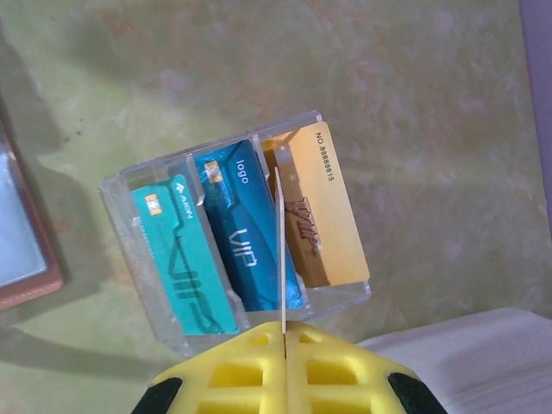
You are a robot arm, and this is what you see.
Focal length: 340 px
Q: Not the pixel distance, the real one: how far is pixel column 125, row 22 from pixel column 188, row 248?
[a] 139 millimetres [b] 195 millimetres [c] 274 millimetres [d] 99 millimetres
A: a
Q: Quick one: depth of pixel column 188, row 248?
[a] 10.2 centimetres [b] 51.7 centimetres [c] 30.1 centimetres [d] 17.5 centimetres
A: d
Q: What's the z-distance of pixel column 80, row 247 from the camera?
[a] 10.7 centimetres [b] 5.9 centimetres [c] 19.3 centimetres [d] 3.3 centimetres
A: c
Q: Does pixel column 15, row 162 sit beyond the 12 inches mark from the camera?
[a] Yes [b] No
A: b
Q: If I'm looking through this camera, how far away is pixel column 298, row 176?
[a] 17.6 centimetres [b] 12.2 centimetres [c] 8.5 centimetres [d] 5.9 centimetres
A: a
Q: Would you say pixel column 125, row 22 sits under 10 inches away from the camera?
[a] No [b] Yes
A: b
